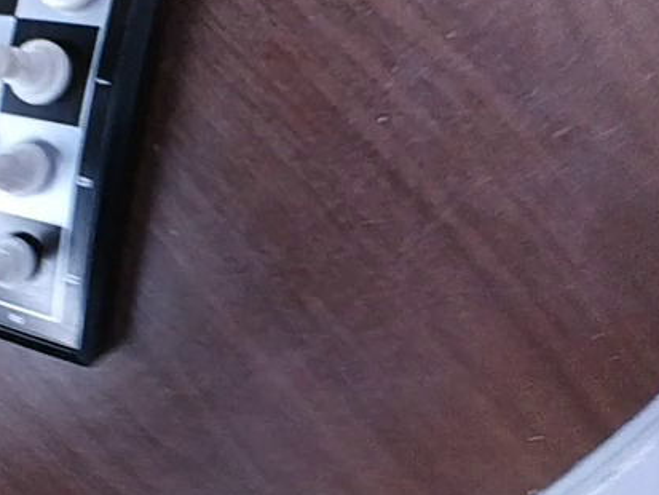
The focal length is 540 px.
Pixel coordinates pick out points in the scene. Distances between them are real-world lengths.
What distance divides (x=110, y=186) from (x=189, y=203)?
27 millimetres

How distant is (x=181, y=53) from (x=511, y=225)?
12.1cm

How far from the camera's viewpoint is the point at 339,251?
0.576ft

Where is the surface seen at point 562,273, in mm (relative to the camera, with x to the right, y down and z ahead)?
(82, 9, 178)

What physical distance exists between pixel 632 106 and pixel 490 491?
154mm

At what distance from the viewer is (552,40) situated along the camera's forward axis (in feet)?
0.528

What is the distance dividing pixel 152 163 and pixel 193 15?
50mm

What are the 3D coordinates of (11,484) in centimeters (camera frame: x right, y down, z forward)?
(-14.0, 10.7, 19.7)

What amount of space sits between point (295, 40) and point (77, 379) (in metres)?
0.144

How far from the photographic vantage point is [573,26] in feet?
0.525

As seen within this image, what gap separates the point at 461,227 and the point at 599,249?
53 millimetres

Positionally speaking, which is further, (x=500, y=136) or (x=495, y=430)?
(x=495, y=430)

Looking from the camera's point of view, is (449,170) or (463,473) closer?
(449,170)

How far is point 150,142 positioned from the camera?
0.167 meters

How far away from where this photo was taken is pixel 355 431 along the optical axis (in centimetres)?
19.0

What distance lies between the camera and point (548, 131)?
168mm

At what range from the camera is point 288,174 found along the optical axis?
0.558 ft

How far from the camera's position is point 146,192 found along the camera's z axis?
17.1 cm

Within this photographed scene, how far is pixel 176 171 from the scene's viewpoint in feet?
0.555

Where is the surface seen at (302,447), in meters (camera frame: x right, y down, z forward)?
(-0.009, 0.074, 0.191)
